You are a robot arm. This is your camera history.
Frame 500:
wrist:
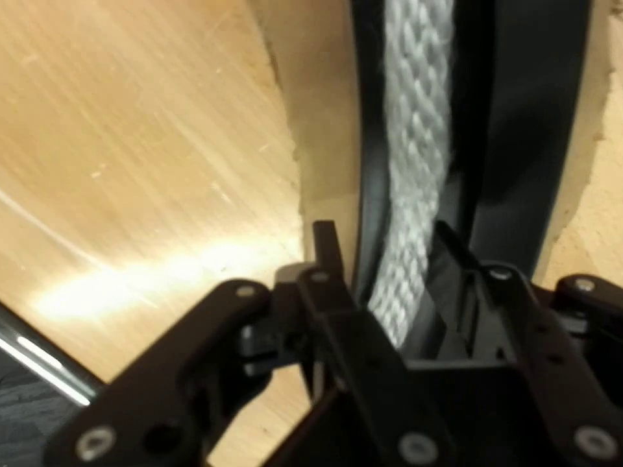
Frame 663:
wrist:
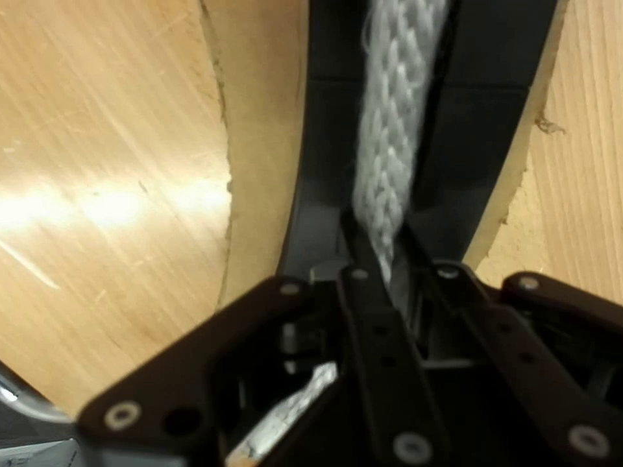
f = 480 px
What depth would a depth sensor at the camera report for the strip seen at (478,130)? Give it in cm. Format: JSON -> {"answer_cm": 14.1}
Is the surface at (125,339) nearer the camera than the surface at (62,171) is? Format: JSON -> {"answer": false}
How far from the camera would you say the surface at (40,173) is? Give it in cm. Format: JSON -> {"answer_cm": 22.6}
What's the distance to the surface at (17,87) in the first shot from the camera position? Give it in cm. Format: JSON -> {"answer_cm": 21.5}
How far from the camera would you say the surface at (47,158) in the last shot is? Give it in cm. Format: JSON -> {"answer_cm": 22.1}
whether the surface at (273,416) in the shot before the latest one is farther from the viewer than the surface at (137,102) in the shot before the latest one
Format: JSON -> {"answer": true}
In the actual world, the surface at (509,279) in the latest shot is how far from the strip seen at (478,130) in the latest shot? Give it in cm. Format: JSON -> {"answer_cm": 4.5}
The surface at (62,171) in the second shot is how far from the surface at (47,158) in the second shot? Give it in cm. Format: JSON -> {"answer_cm": 0.9}
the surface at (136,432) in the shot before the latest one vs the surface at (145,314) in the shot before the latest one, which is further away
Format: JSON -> {"answer": "surface at (145,314) in the shot before the latest one"}
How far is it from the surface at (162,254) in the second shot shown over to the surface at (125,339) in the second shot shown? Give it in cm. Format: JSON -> {"answer_cm": 7.3}
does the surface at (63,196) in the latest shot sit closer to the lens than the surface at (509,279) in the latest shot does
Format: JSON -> {"answer": false}
